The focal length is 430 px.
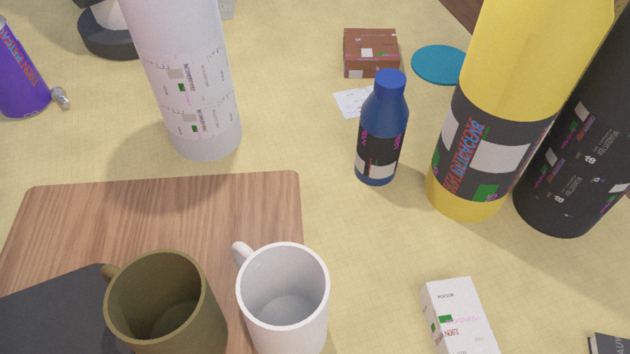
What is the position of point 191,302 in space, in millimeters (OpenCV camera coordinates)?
(-118, 120, 411)

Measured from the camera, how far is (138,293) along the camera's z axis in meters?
0.354

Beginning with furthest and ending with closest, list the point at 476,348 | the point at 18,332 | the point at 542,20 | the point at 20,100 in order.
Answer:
1. the point at 20,100
2. the point at 18,332
3. the point at 476,348
4. the point at 542,20

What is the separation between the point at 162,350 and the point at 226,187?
0.224 metres

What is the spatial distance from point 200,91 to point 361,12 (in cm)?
39.3

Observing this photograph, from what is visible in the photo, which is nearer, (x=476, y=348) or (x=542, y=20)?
(x=542, y=20)

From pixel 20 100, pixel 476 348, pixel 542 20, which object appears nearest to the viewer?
pixel 542 20

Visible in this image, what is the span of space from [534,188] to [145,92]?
50.7 centimetres

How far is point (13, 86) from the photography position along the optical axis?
1.736 feet

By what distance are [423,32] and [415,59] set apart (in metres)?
0.078

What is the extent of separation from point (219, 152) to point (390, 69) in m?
0.228

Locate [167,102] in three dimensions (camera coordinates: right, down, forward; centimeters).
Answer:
(-15.5, -7.8, 45.3)

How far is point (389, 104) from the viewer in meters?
0.412

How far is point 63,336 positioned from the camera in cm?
38.5

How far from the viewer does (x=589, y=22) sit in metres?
0.284

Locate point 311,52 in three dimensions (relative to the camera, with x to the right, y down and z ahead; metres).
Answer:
(-0.005, -0.191, 0.658)

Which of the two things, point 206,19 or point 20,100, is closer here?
point 206,19

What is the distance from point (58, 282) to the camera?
1.368 feet

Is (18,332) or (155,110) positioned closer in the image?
(18,332)

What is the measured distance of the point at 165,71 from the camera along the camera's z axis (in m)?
0.417

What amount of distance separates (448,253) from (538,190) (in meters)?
0.111

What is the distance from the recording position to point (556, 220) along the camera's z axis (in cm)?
43.9

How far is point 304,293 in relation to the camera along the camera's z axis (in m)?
0.405
